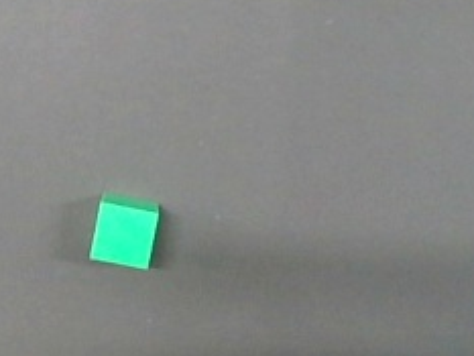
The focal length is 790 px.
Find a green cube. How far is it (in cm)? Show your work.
Position in the image: (127, 220)
Endpoints: (119, 263), (131, 199)
Apparent span = √((131 − 119)² + (263 − 199)²) = 65 px
True span ≈ 4.0 cm
Distance = focal length × true span / apparent span = 790 × 4.0 / 65 = 48.6 cm
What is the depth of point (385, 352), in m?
0.52
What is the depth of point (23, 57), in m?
0.48
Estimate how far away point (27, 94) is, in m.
0.48
